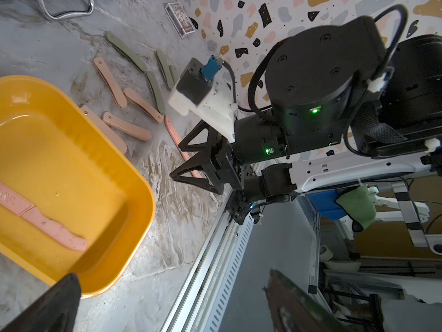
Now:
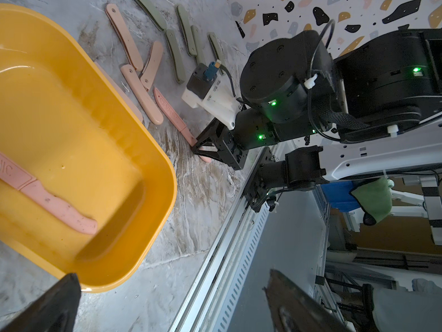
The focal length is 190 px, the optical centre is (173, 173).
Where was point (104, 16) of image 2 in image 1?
[92, 67]
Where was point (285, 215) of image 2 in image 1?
[271, 226]
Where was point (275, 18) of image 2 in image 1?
[246, 52]
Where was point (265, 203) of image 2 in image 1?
[249, 216]
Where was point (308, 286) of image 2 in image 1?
hidden
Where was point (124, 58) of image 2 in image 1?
[110, 98]
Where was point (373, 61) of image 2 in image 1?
moved
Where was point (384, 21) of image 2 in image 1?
hidden
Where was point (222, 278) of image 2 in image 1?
[208, 289]
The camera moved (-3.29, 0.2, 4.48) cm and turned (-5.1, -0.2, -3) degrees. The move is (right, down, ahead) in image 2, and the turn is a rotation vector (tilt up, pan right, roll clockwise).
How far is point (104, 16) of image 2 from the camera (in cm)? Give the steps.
In image 1: (92, 67)
Lens distortion: small, but non-square pixels can throw off triangulation
Depth ≈ 29.2 cm
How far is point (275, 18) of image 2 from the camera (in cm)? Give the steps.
In image 1: (246, 52)
Lens distortion: small, but non-square pixels can throw off triangulation
Depth ≈ 54.8 cm
